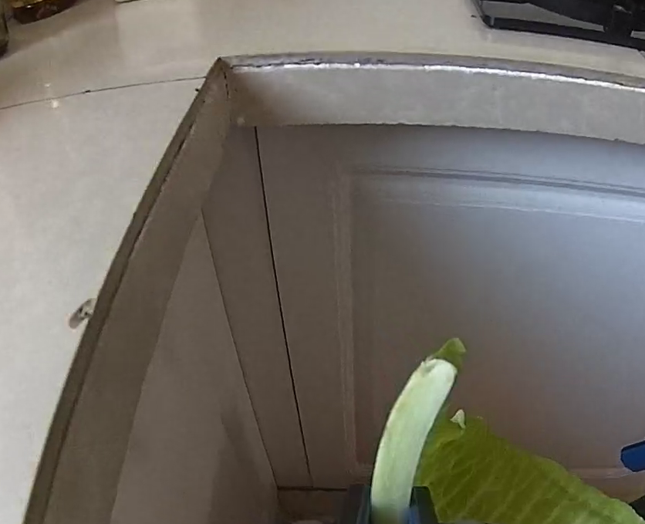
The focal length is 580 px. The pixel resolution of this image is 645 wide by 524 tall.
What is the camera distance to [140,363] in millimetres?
228

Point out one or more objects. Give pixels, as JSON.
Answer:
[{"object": "green cabbage leaf", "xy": [514, 493]}]

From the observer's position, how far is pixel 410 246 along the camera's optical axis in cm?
52.0

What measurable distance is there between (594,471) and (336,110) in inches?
28.59

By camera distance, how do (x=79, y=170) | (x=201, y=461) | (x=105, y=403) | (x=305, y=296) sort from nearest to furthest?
(x=105, y=403)
(x=79, y=170)
(x=201, y=461)
(x=305, y=296)

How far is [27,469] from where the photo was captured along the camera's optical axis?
150mm

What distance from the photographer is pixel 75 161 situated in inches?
10.80

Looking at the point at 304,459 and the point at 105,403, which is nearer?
the point at 105,403

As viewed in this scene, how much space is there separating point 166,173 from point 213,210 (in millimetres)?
242

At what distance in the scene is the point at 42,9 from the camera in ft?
1.625

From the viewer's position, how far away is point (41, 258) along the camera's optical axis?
0.221 meters

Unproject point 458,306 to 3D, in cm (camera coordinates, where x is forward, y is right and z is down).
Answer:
(56.7, 13.6, 4.4)

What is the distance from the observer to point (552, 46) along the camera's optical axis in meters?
0.363

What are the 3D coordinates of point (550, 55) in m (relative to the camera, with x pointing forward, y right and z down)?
(0.352, 0.148, -0.146)

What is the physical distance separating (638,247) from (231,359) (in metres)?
0.437

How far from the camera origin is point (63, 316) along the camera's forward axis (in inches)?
7.70

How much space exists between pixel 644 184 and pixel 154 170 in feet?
1.277

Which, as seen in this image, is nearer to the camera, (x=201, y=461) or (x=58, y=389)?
(x=58, y=389)
